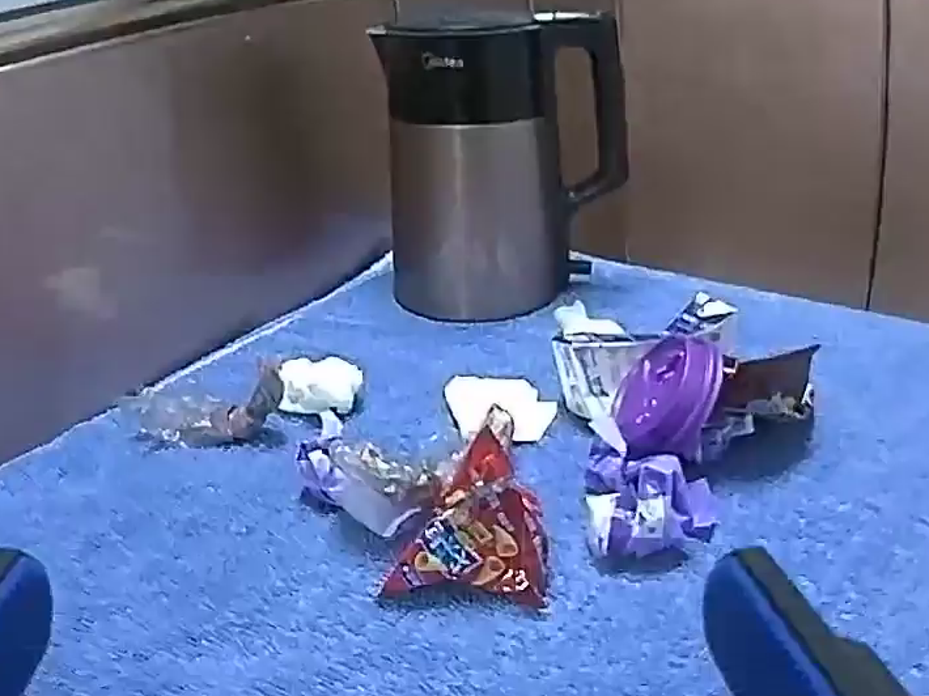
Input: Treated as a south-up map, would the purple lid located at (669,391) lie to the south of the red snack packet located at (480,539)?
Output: yes
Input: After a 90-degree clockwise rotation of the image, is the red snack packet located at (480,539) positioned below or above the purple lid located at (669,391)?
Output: above
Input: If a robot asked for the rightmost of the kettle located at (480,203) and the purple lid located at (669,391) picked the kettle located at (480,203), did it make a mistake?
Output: yes
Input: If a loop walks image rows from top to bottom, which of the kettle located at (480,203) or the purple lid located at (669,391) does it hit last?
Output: the purple lid
